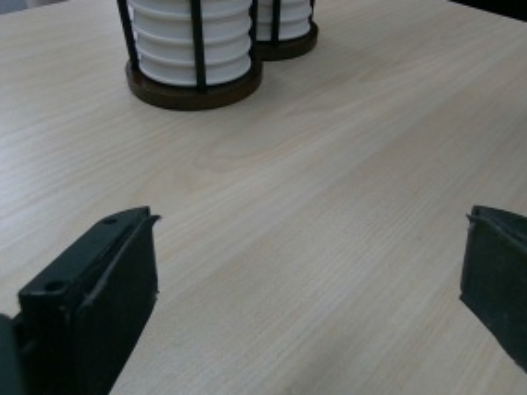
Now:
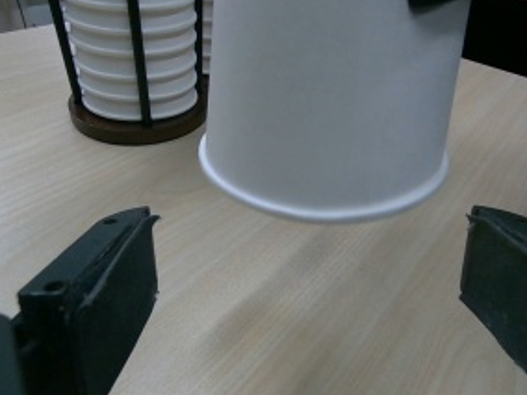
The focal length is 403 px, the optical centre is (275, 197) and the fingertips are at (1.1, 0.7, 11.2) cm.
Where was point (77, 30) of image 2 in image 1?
out of view
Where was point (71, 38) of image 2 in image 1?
[129, 2]
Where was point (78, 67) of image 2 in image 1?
[136, 32]
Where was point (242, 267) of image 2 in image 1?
[292, 236]
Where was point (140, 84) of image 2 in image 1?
[196, 49]
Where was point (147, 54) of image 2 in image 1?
[204, 18]
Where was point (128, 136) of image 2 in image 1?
[184, 101]
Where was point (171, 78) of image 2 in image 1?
[226, 43]
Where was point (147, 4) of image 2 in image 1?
out of view
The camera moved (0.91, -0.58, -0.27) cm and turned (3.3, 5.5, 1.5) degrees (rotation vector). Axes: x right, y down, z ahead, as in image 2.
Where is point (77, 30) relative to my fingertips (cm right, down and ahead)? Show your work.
In image 1: out of view, so can't triangulate
Depth ≈ 23.9 cm
Right of the camera ≈ -11.9 cm
Down from the camera ≈ -10.0 cm
Offset = (right, down, depth) − fingertips = (-11.9, -10.0, 23.9) − (1.1, 0.7, 11.2) = (-13.0, -10.7, 12.7) cm
If I closed now, would that point be between the fingertips? no
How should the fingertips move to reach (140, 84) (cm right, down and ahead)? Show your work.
In image 1: (196, 49)
Lens distortion: small, but the point shifts too little to triangulate reliably
Depth ≈ 24.8 cm
Right of the camera = (x − centre x) × depth / focal length = (140 − 275) × 24.8 / 403 = -8.3 cm
Down from the camera = (y − centre y) × depth / focal length = (84 − 197) × 24.8 / 403 = -7.0 cm
Offset = (right, down, depth) − fingertips = (-8.3, -7.0, 24.8) − (1.1, 0.7, 11.2) = (-9.4, -7.7, 13.6) cm
If I closed now, would that point be between the fingertips? no
